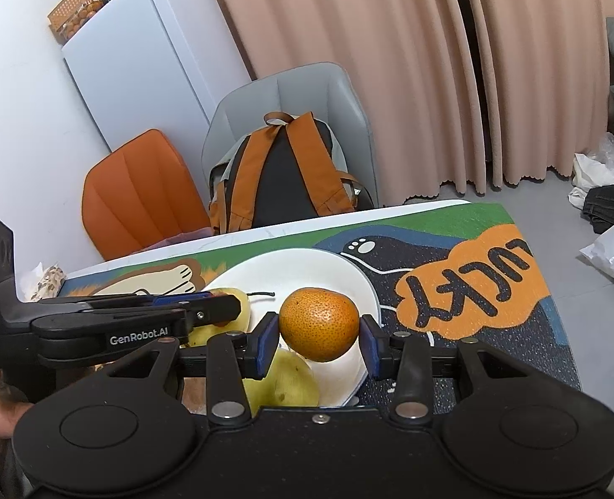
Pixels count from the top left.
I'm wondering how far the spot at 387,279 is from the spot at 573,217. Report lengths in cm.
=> About 141.6 centimetres.
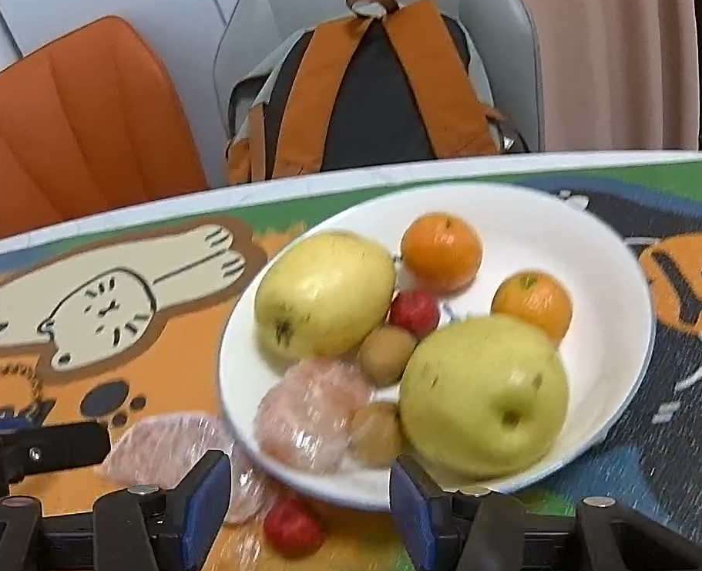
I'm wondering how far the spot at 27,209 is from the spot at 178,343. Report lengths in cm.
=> About 86.9 centimetres.
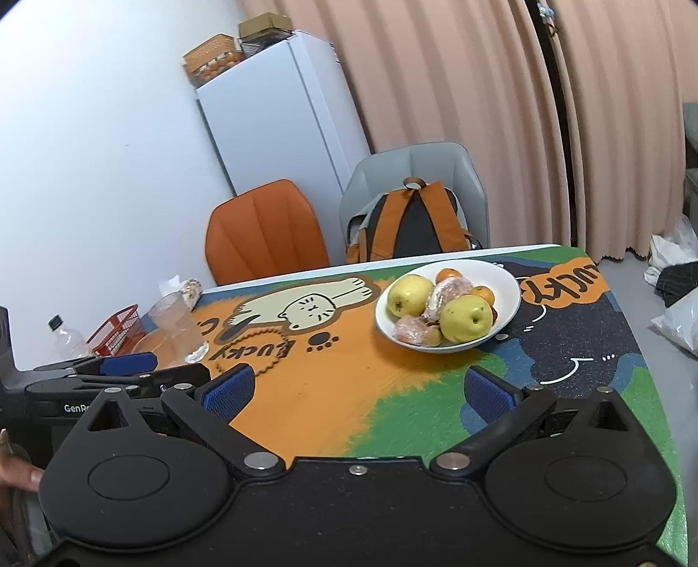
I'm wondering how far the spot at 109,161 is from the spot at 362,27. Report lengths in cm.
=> About 128.1 centimetres.
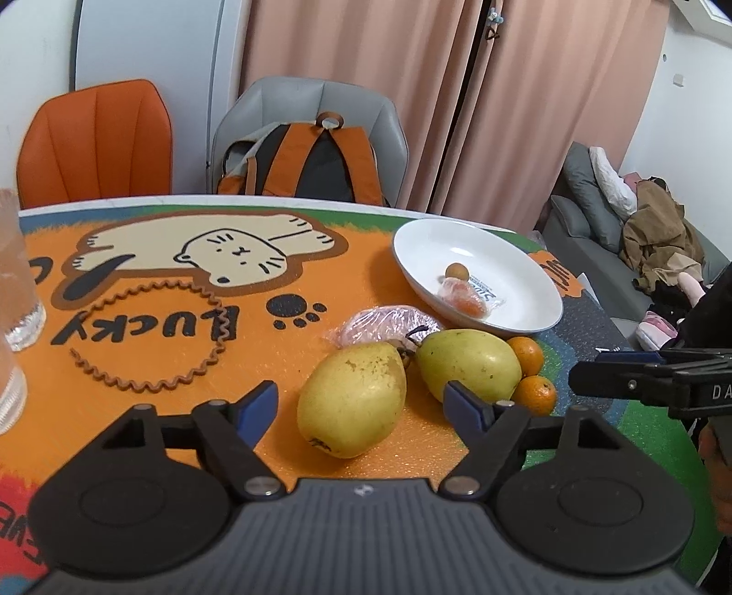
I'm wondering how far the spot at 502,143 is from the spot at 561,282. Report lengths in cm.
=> About 141.0 centimetres.
